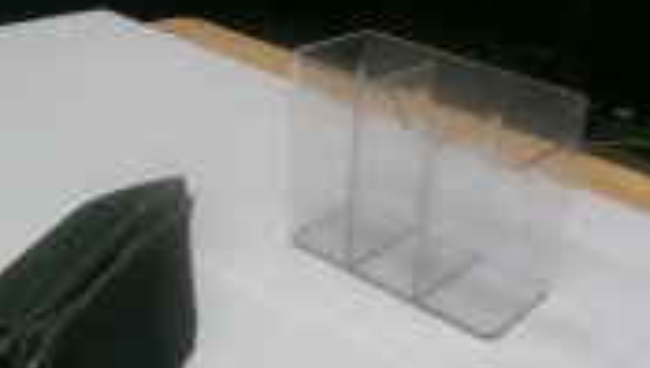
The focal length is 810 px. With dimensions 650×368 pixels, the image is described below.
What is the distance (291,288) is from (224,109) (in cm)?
22.4

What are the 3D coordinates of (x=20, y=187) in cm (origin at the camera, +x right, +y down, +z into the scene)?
(-16.4, 0.2, 46.5)

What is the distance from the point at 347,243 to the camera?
39.3 centimetres

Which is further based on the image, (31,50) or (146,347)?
(31,50)

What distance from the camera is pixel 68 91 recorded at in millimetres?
595

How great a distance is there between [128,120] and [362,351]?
27.6cm

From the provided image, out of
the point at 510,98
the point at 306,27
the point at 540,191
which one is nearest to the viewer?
the point at 540,191

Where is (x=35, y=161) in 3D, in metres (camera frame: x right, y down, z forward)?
(-0.166, -0.013, 0.493)

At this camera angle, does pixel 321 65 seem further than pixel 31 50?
No

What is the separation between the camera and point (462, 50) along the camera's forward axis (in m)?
1.80

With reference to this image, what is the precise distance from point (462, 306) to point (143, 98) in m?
0.32

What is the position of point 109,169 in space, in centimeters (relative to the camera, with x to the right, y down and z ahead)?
(-12.3, -0.9, 48.8)

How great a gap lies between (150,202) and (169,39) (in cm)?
63.9

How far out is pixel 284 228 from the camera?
43.6cm

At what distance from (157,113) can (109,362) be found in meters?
0.50

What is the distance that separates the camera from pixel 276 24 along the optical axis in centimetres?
168.8

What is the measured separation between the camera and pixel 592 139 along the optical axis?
2.13 metres

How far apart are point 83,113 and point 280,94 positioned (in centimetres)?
13.9

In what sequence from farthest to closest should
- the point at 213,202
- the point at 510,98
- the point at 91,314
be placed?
the point at 213,202, the point at 510,98, the point at 91,314

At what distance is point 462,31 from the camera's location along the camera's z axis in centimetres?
178.0

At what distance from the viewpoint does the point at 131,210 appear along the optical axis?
92 mm

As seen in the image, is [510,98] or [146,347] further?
[510,98]

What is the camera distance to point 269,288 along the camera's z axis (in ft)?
1.26
